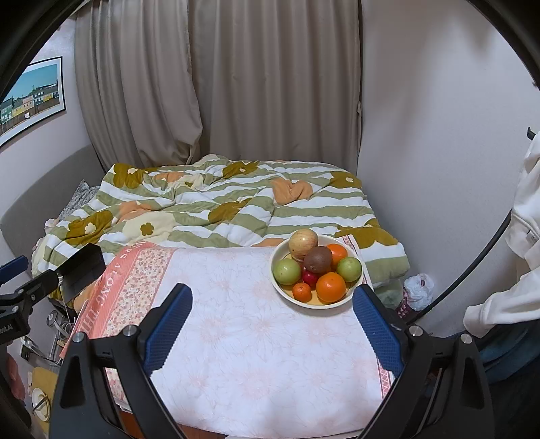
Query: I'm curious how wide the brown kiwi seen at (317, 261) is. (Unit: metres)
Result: 0.052 metres
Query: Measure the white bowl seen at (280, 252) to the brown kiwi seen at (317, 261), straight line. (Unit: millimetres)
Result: 108 millimetres
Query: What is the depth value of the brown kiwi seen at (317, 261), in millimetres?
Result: 380 millimetres
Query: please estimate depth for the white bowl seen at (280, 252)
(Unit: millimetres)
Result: 464 millimetres
